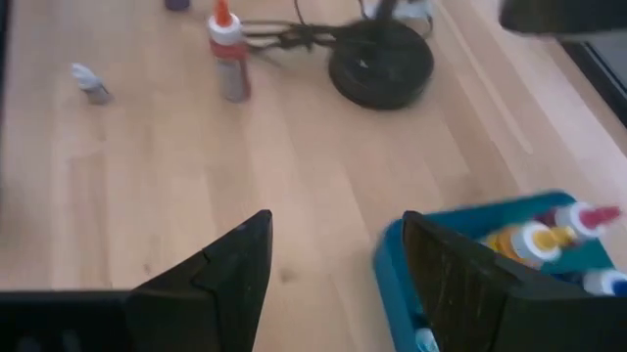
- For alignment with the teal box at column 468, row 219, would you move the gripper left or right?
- right
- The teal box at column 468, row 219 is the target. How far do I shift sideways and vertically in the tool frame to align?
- It's 12.9 cm right and 8.1 cm down.
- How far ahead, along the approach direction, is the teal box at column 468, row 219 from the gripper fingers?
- Around 15.6 cm forward.
